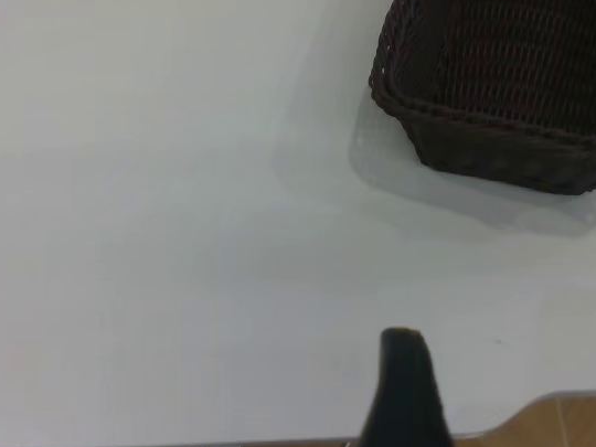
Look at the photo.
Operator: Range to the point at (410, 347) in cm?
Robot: around 11.7 cm
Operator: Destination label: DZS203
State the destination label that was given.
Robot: The destination label is DZS203.
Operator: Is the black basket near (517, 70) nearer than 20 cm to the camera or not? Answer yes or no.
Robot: no
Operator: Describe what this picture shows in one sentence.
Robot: A dark woven basket sits near the top right of a plain white surface, with a blurry dark gripper part at the bottom edge.
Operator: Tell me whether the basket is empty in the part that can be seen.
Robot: Yes, it looks empty.
